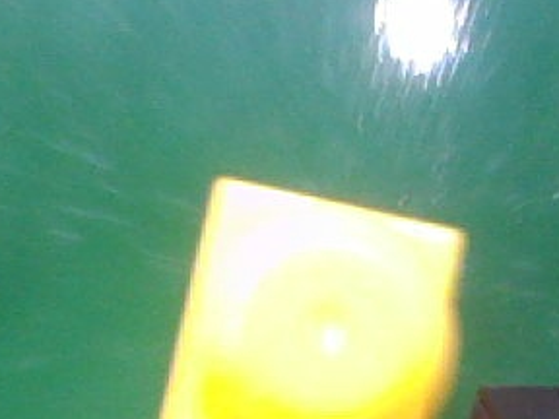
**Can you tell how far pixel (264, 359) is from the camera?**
110 millimeters.

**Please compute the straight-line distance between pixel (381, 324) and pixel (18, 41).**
86 millimeters.

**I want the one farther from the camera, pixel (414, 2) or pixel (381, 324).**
Pixel (414, 2).

